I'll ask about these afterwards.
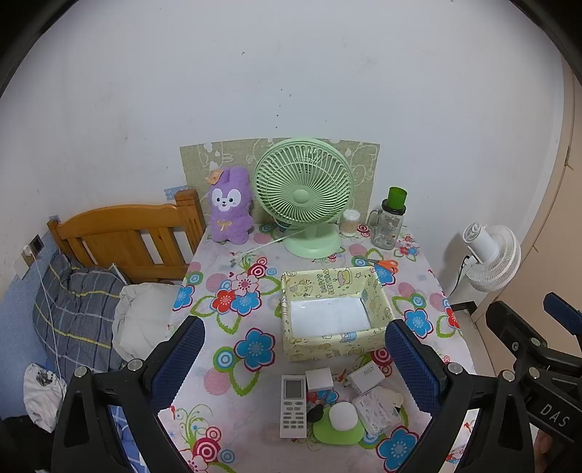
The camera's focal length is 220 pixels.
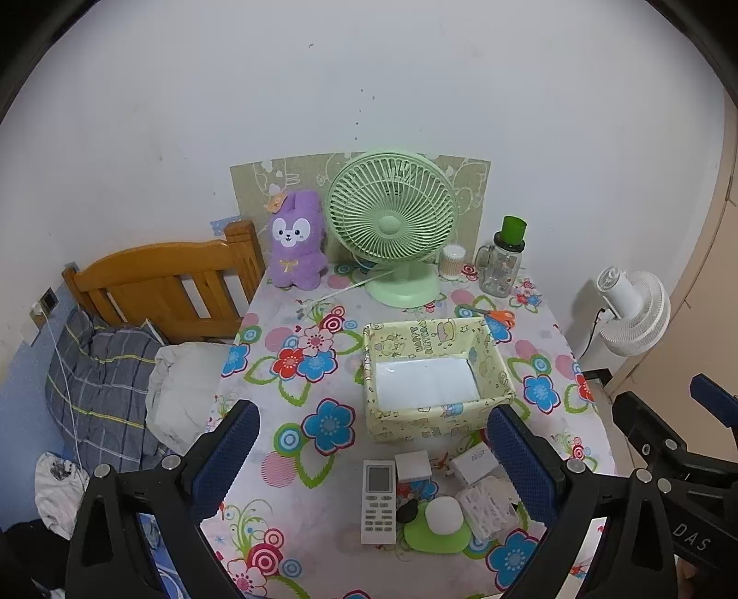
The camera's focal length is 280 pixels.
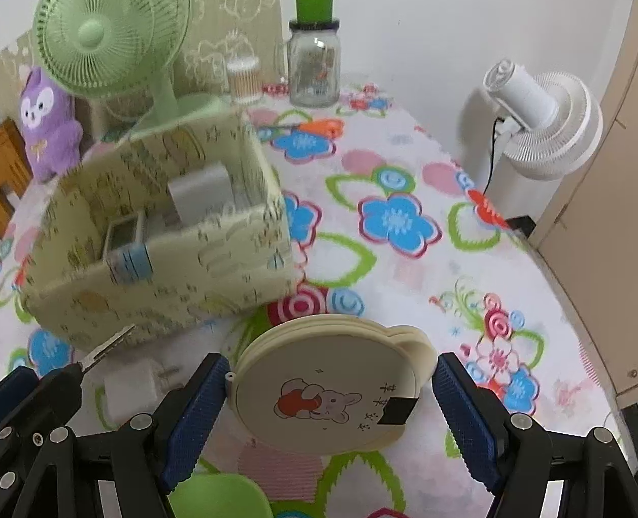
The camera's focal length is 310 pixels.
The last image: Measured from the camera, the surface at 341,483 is 6.4 inches away.
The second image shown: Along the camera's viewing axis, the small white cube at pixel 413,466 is 13.5 inches out.
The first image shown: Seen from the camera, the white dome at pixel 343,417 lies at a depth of 11.5 inches.
